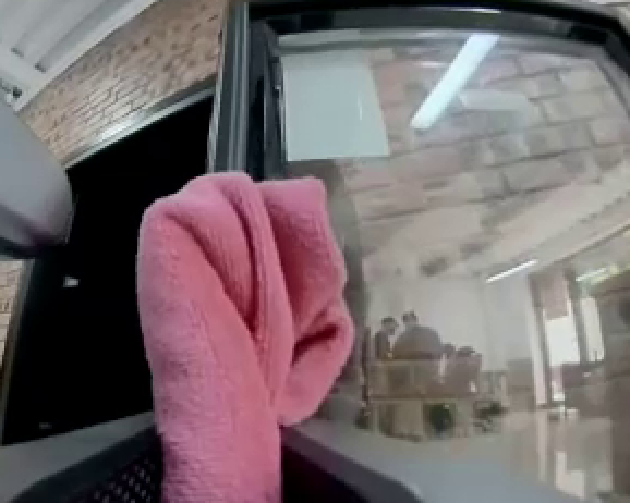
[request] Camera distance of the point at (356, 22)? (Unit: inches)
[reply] About 9.0in from the camera.
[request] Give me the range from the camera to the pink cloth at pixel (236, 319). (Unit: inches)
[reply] 3.3in from the camera.
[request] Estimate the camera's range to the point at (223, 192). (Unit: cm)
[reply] I'd estimate 9.8cm.
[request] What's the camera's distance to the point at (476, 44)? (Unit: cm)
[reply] 23.5cm or so.
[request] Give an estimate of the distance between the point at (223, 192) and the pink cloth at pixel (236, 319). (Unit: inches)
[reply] Roughly 1.6in in a straight line.
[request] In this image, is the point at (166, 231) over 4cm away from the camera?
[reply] Yes.
